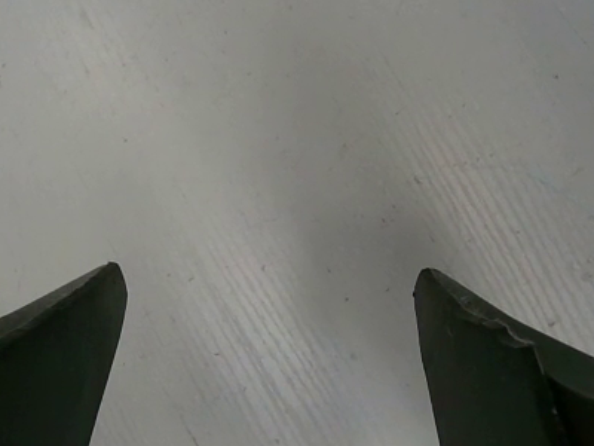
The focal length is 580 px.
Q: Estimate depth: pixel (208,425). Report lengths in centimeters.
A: 25.5
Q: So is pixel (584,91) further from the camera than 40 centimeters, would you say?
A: no
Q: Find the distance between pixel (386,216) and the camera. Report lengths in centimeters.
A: 24.1
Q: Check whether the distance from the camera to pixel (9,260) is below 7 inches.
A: no
